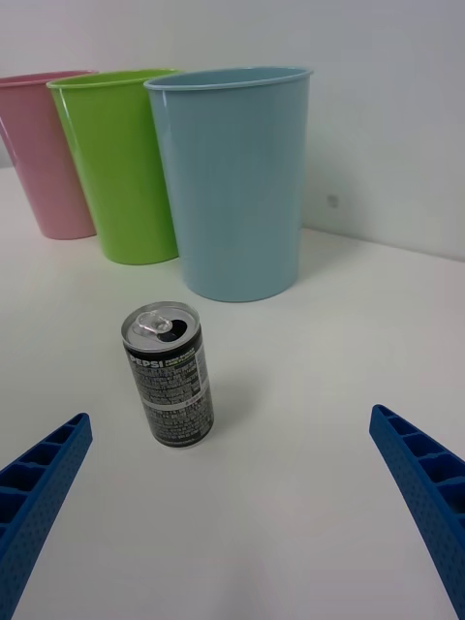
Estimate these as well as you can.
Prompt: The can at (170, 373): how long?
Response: Around 11.2cm, longest side.

